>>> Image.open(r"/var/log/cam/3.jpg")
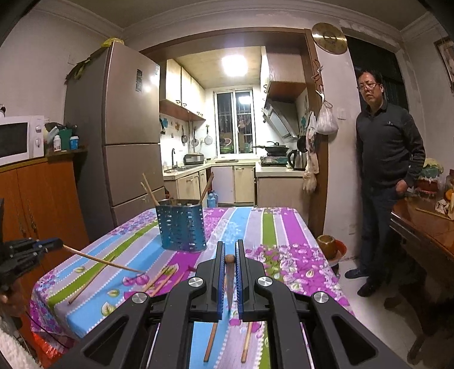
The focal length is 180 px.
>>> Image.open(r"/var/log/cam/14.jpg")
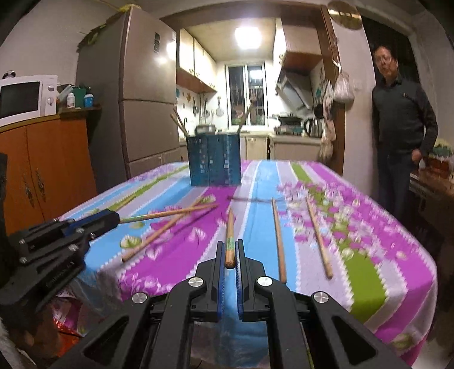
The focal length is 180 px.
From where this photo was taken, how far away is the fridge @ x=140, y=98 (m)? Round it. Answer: Approx. 0.9 meters
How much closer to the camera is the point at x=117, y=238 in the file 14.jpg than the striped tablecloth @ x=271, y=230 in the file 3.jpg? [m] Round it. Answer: 0.4 meters
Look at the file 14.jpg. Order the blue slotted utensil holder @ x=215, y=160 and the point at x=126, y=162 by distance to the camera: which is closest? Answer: The blue slotted utensil holder @ x=215, y=160
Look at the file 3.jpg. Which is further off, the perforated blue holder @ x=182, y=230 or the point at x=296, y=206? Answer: The point at x=296, y=206
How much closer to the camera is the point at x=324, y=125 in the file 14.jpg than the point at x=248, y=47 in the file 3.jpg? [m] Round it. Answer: 0.5 meters
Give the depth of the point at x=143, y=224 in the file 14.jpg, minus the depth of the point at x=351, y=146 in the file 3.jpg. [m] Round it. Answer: -0.9 meters
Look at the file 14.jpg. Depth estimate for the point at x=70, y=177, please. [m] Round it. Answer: Approx. 0.7 meters
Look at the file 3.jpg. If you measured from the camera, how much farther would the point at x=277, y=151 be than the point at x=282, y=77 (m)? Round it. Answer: Approx. 0.7 meters
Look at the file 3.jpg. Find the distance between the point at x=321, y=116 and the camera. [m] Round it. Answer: Approx. 1.2 meters
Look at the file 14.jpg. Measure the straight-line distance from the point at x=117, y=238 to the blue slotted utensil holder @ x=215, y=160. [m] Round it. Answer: Approx. 0.3 meters
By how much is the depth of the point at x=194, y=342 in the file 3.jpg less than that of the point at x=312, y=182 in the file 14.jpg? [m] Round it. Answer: 0.3 meters
